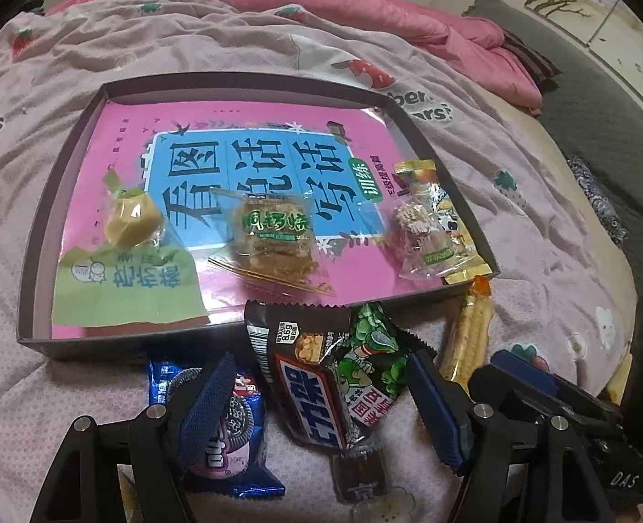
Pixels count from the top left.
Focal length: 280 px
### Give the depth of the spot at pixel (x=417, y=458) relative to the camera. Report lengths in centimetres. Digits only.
13.0

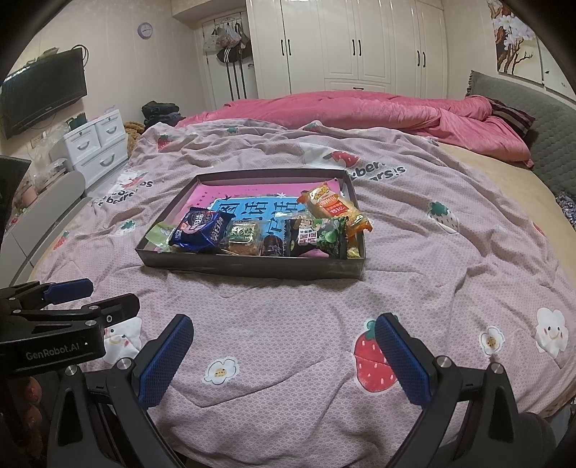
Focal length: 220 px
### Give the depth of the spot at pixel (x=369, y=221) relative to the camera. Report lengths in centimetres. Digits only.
31.2

